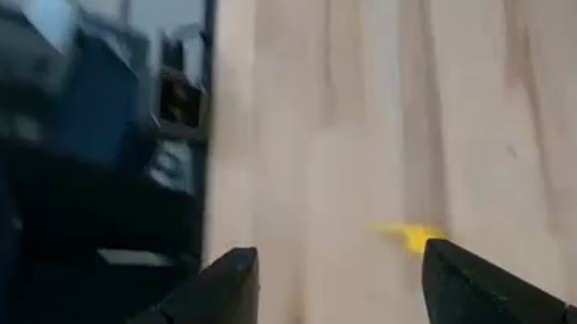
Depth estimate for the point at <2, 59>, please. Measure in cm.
122.9 cm

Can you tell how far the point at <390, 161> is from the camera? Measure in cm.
28.4 cm

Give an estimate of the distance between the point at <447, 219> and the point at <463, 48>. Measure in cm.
9.0 cm

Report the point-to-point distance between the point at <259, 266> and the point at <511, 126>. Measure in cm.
17.3 cm

